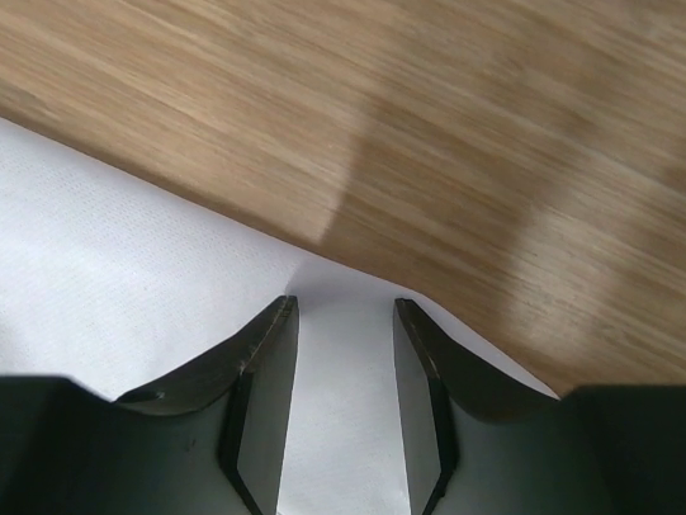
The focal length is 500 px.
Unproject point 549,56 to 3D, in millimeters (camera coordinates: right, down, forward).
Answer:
(51, -50, 121)

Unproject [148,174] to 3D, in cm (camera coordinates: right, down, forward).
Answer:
(-6.2, -2.7, 15.9)

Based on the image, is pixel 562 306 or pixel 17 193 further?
pixel 17 193

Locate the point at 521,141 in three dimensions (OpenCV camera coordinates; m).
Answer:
(0.047, -0.031, 0.129)

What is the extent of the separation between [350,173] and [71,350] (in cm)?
12.5

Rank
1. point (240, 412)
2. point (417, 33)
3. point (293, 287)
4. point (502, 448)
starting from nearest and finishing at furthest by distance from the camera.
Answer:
point (502, 448) < point (240, 412) < point (417, 33) < point (293, 287)

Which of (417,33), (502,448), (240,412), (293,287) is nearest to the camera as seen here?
(502,448)

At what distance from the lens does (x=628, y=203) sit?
5.03 inches

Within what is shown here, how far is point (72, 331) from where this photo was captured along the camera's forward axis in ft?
0.59

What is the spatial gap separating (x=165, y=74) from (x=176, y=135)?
0.059ft

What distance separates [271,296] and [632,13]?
0.406 ft

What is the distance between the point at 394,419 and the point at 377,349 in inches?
1.01

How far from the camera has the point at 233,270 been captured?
0.529 feet

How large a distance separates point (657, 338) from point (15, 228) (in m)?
0.21

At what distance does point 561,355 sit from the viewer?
0.15 m

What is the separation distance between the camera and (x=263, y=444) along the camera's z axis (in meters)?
0.10

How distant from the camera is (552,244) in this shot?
0.446 feet

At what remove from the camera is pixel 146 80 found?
0.488 feet

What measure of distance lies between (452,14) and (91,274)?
0.14 meters

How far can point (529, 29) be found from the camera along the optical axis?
12.0 cm

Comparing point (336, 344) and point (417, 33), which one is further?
point (336, 344)

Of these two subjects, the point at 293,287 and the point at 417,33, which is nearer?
the point at 417,33

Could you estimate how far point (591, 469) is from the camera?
1.38 inches
